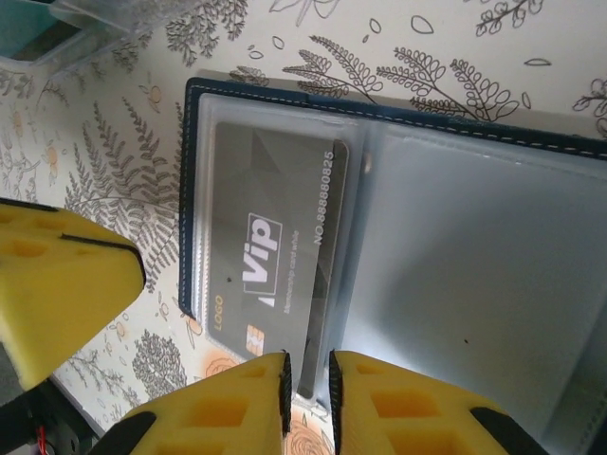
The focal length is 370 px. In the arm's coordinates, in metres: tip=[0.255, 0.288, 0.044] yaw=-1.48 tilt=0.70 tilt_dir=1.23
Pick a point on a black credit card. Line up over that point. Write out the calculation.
Black credit card: pixel (279, 180)
Spot straight below the gripper: (354, 336)
Error right in the picture: about -0.026 m
Error up in the picture: about 0.046 m
Picture right, in the arm's axes = (cos(yaw), sin(yaw)) = (cos(-1.48), sin(-1.48)) = (0.091, -0.996)
Picture up, in the arm's axes = (-sin(yaw), cos(yaw)) = (0.996, 0.091)
Move = error right * picture right + error up * picture up = -0.026 * (0.091, -0.996) + 0.046 * (0.996, 0.091) = (0.043, 0.030) m
New position = tip + move = (0.255, 0.288) + (0.043, 0.030) = (0.298, 0.318) m
Length of the move = sqrt(0.043^2 + 0.030^2) = 0.052 m
Lined up to begin with (within 0.02 m)? 0.052 >= 0.02, so no
